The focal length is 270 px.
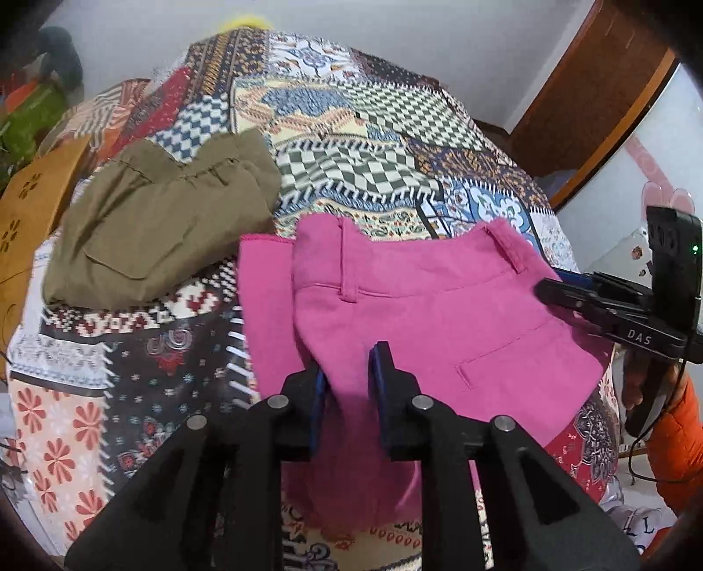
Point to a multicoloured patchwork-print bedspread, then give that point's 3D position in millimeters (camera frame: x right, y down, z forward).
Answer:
(360, 144), at (9, -167, 296)

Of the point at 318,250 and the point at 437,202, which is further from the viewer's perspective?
the point at 437,202

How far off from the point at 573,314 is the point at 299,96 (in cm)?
41.2

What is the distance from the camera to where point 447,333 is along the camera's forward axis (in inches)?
5.65

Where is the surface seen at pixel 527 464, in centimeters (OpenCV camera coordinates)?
(4.7, 4.9, 4.8)

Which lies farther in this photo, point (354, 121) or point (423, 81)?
point (423, 81)

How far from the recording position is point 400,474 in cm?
8.7

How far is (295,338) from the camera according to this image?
0.132 meters

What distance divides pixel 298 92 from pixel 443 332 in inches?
14.66

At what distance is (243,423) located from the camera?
0.217ft

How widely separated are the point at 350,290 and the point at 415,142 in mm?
337

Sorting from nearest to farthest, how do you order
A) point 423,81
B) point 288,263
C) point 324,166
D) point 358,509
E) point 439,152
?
point 358,509 < point 288,263 < point 324,166 < point 439,152 < point 423,81

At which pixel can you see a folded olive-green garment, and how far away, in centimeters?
(158, 228), 18.4 centimeters

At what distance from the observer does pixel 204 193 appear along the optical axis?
212 millimetres

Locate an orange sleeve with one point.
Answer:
(676, 439)

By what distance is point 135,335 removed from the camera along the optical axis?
0.162m

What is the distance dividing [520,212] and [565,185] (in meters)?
1.156

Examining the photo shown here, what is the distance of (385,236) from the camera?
0.752 ft

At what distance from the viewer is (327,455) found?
9.1 cm

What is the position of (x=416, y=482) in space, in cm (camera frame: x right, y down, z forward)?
(2.6, 8.0, 8.5)
